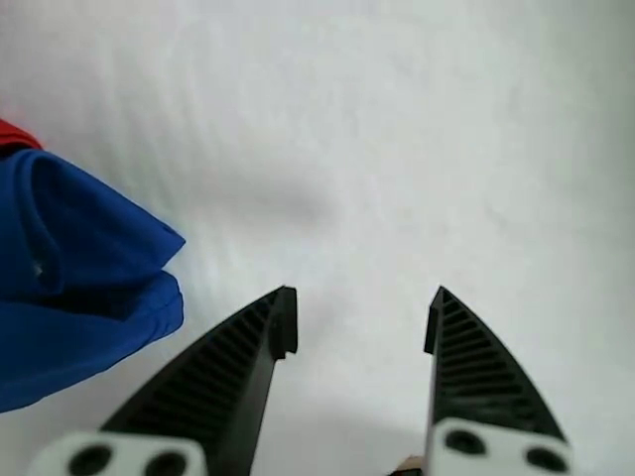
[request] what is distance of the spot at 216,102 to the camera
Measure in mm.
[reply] 145mm or so.
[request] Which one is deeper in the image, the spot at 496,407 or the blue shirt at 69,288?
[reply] My answer is the blue shirt at 69,288.
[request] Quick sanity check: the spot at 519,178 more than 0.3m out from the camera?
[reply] No.
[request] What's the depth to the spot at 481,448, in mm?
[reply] Roughly 74mm from the viewpoint.
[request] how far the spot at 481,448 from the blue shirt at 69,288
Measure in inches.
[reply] It comes to 5.2in.
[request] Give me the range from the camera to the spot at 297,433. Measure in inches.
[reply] Maybe 7.9in.
